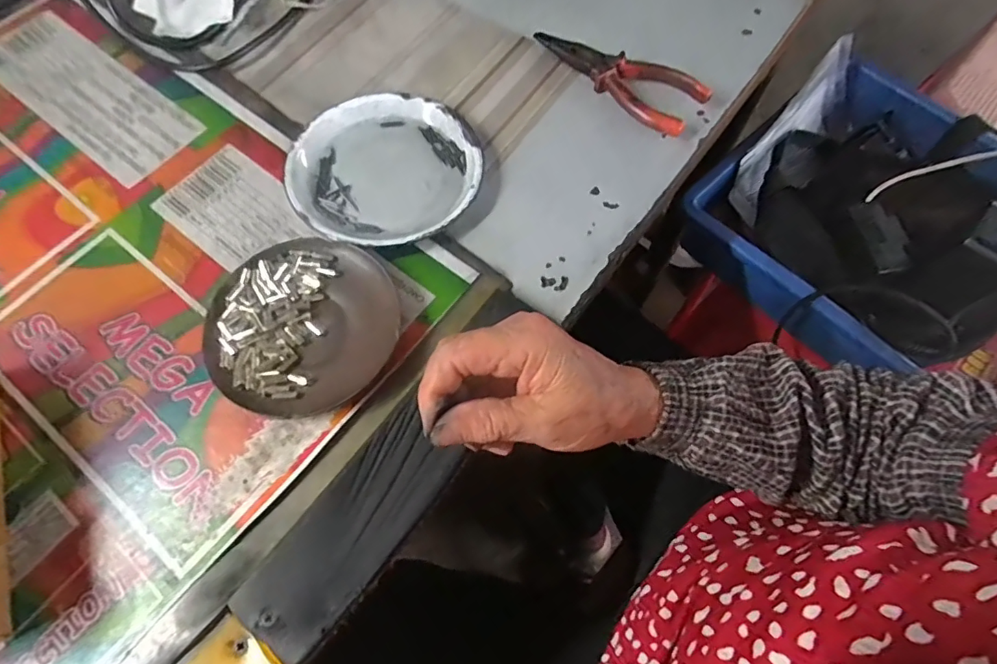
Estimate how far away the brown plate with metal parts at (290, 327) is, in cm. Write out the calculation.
Edge pixels: (203, 327), (402, 327)
True size across the line of sight ≈ 12.3 cm
Apparent size = 402 − 203 = 199 px
Focal length ≈ 520 px
Distance = focal length × true size / apparent size = 520 × 12.3 / 199 = 32.1 cm
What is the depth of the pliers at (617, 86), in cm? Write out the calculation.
Edge pixels: (538, 42), (682, 120)
True size across the line of sight ≈ 12.9 cm
Apparent size = √((682 − 538)² + (120 − 42)²) = 164 px
Distance = focal length × true size / apparent size = 520 × 12.9 / 164 = 40.9 cm
